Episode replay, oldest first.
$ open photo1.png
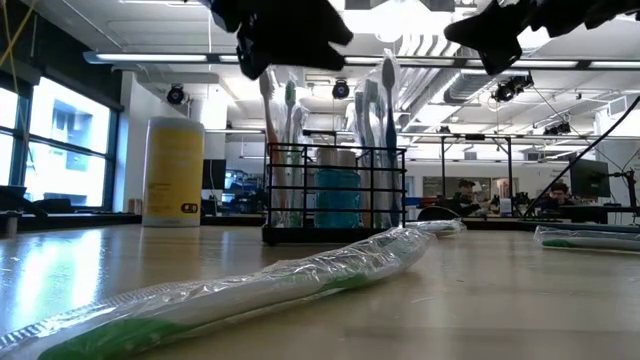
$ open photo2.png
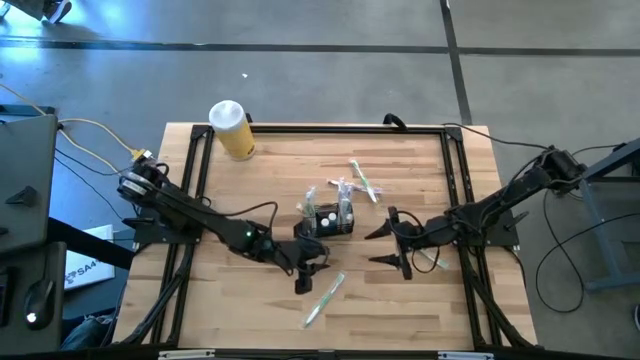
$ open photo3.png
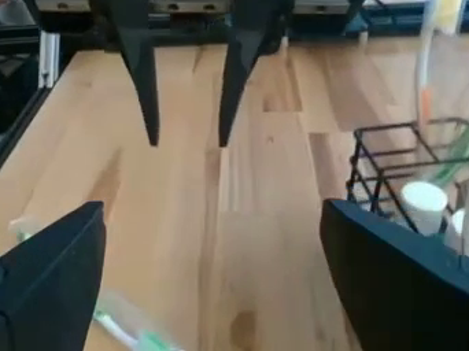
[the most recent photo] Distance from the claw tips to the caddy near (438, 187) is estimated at 7.1 in.
